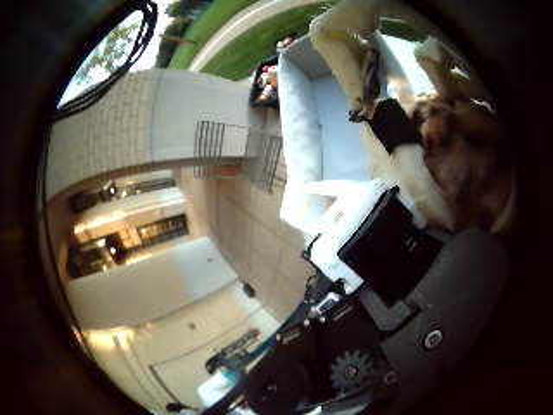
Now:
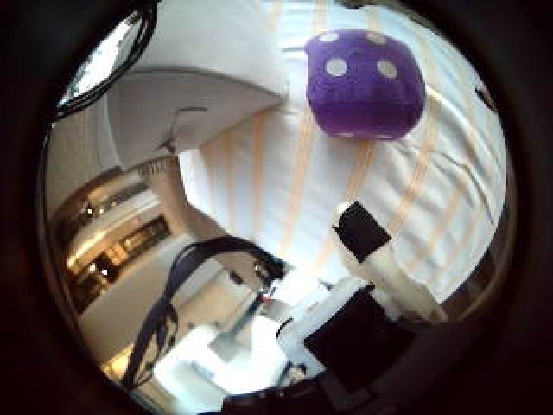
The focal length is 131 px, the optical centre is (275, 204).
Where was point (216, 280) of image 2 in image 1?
[228, 289]
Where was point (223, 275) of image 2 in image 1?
[236, 285]
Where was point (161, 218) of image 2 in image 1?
[183, 216]
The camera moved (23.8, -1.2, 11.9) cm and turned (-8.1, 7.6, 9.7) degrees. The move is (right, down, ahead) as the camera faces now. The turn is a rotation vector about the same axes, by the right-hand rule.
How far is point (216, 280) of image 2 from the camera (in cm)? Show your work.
In image 1: (228, 289)
Lens distortion: too large to triangulate
Estimated depth ≈ 267.1 cm
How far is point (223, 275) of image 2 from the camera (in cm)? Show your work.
In image 1: (236, 285)
Lens distortion: too large to triangulate
Estimated depth ≈ 281.3 cm
